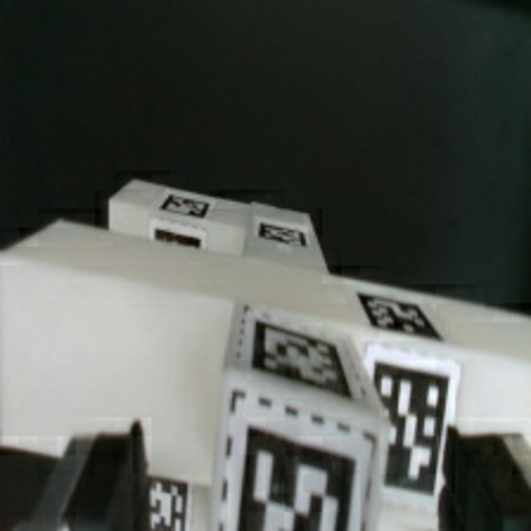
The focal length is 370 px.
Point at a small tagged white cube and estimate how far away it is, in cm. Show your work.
Position in the image: (304, 430)
Edges: (222, 417), (387, 433)
Apparent size = √((387 − 222)² + (433 − 417)²) = 166 px
Real size ≈ 3.2 cm
Distance = focal length × real size ÷ apparent size = 370 × 3.2 ÷ 166 = 7.1 cm
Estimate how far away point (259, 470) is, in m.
0.075
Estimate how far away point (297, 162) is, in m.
0.191
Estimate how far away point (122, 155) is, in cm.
19.0
